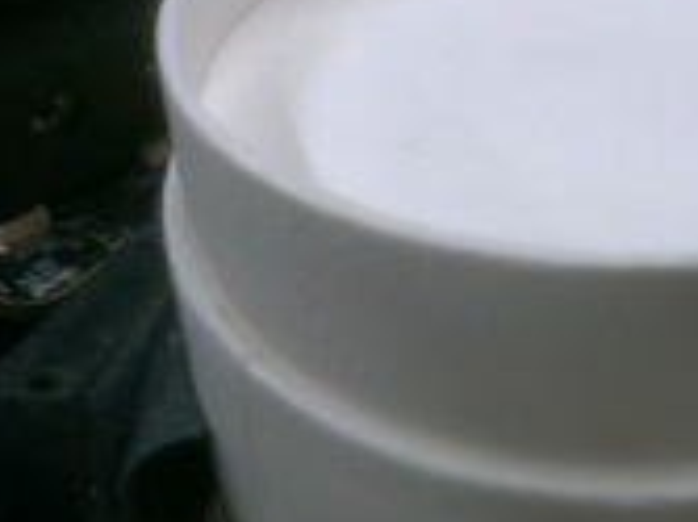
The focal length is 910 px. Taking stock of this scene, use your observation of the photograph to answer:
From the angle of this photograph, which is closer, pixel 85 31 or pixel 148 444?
pixel 148 444

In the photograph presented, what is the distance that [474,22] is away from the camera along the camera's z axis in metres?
0.072

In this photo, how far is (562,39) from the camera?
7.0 centimetres

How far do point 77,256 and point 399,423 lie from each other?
9.2 centimetres

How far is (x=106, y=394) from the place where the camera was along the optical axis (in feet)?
0.247

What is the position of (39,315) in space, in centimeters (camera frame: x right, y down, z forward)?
(-4.3, 0.7, 13.6)

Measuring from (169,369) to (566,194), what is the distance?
0.040 metres

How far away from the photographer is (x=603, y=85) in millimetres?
67

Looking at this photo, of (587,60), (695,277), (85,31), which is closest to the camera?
(695,277)

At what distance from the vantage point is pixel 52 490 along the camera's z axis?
0.074 meters

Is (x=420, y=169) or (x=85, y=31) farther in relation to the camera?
(x=85, y=31)

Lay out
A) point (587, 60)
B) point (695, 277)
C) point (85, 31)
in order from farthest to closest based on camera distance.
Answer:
point (85, 31)
point (587, 60)
point (695, 277)

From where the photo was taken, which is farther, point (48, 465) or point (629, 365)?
point (48, 465)

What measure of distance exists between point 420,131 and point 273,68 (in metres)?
0.013

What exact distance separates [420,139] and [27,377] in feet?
0.115

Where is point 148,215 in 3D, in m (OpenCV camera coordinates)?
(-0.030, -0.007, 0.145)

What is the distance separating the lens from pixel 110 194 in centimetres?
14.5

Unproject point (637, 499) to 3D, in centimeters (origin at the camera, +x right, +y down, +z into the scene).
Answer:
(1.8, 1.5, 5.5)

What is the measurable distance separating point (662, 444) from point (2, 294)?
106 mm

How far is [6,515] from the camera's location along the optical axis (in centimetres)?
7.3

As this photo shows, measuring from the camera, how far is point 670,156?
2.43 inches

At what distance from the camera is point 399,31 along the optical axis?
72mm
